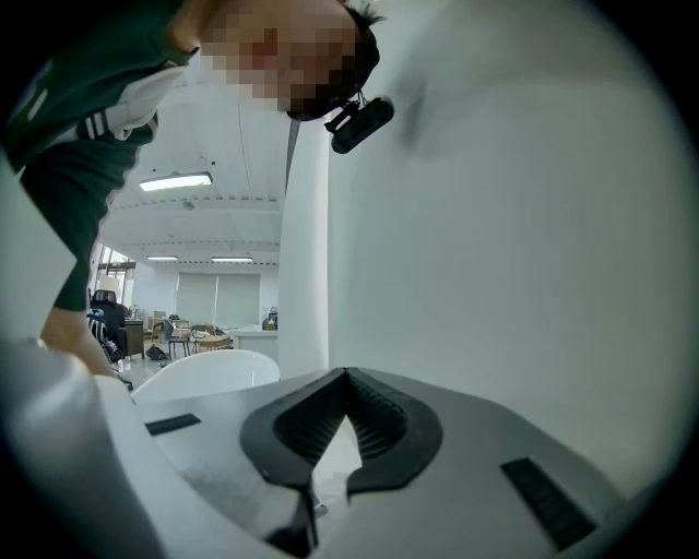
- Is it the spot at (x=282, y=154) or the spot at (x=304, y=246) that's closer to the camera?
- The spot at (x=304, y=246) sits closer.
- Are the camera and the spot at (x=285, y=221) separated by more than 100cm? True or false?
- false
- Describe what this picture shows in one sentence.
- A wide-angle view past a grey gripper with black jaws shows a person in a green top leaning over, with a bright white room containing chairs and tables in the background.
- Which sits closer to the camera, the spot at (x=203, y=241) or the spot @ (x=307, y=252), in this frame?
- Looks like the spot @ (x=307, y=252).
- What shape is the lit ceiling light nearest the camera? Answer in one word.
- Rectangular
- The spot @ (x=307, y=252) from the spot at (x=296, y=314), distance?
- Just about 21.7cm.
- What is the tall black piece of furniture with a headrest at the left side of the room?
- An office chair
